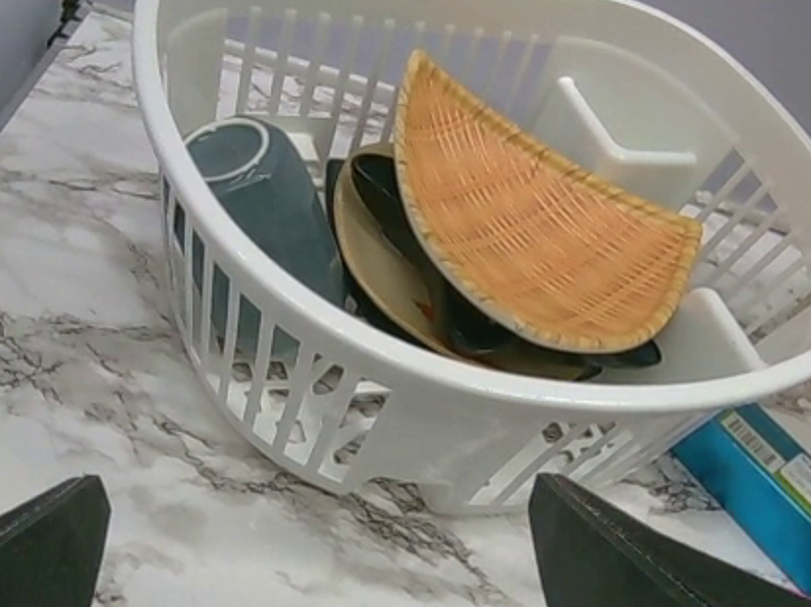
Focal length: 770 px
**Which of the gripper's sides, right or left, faces the orange woven wedge from the wrist camera's view?
A: right B: left**
A

**Fill the blank with left or right so the sentence is correct for the camera view: 'The gripper is not to the ___ of the orange woven wedge.'
A: right B: left**
A

